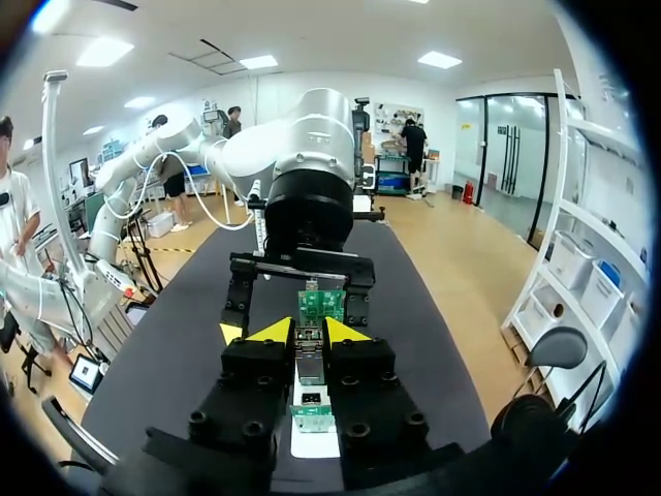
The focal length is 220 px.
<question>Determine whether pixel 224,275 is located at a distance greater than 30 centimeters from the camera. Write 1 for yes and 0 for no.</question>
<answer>1</answer>
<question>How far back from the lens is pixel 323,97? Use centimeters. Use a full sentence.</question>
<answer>Pixel 323,97 sits 25.5 centimeters from the camera.</answer>
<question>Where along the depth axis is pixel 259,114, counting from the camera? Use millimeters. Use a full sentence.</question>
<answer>Pixel 259,114 lies at roughly 3380 millimeters from the camera.</answer>
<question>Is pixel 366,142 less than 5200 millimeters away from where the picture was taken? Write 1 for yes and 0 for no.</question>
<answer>1</answer>
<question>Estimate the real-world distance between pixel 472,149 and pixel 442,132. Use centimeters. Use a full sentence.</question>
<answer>The distance separating pixel 472,149 and pixel 442,132 is roughly 72.2 centimeters.</answer>
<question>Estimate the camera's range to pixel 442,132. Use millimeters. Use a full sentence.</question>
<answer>Looking through the camera, pixel 442,132 is about 3566 millimeters away.</answer>
